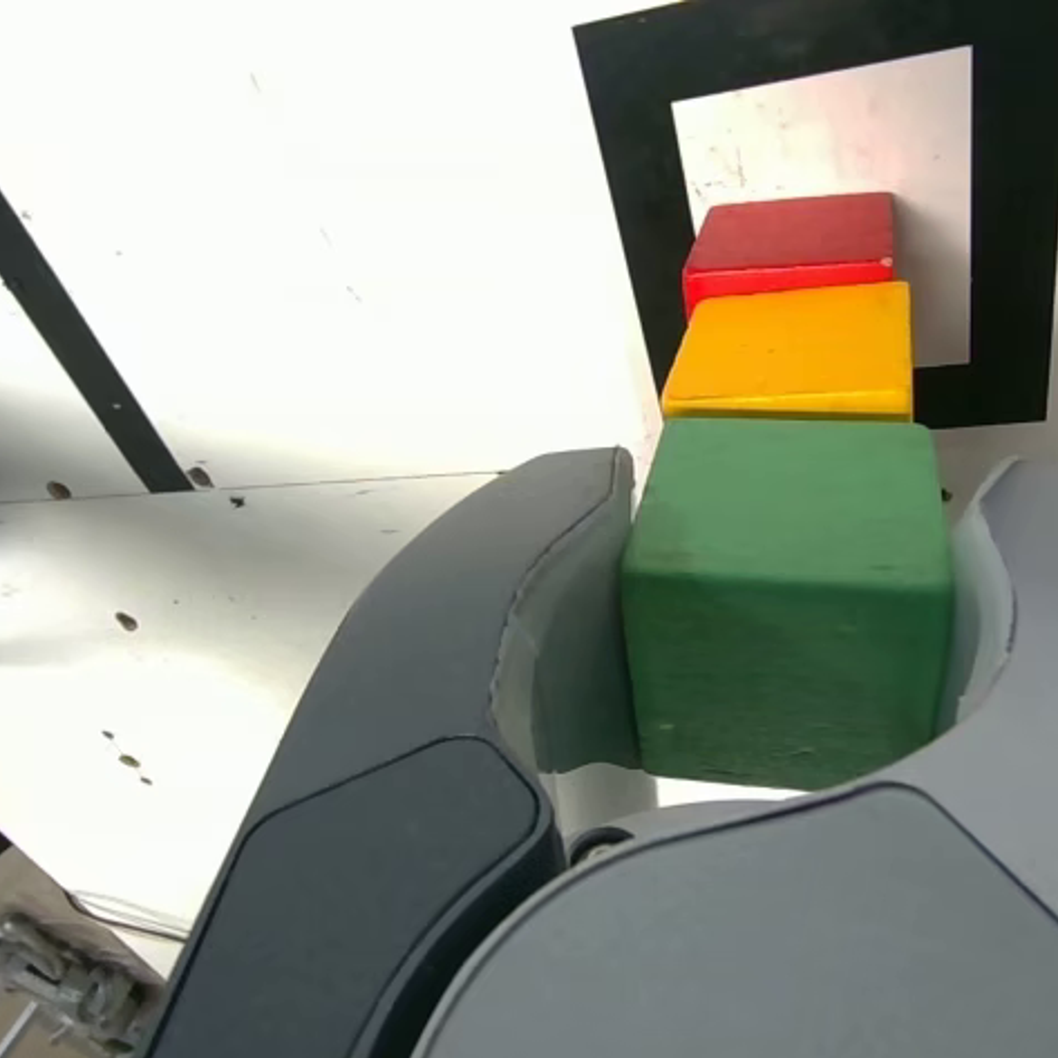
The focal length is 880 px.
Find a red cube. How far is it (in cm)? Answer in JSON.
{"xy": [792, 244], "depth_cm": 17.4}
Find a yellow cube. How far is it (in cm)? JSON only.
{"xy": [824, 352], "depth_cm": 14.7}
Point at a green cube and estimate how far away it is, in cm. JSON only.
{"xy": [788, 587], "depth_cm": 10.2}
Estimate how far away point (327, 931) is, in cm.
6.2
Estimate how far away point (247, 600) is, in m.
0.331
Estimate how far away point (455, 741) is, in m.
0.075
